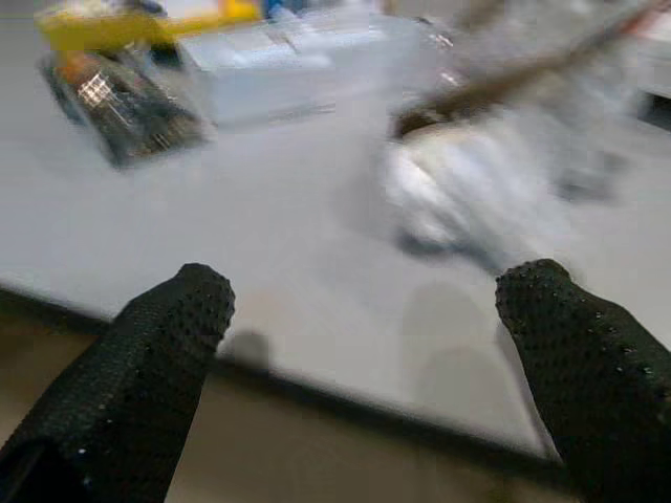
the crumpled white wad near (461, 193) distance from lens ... 14.5 centimetres.
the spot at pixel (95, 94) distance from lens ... 22.6 centimetres.
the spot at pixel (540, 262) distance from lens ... 9.4 centimetres.
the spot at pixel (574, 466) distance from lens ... 7.3 centimetres.
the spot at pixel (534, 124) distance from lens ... 15.6 centimetres.
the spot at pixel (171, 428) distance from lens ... 7.1 centimetres.
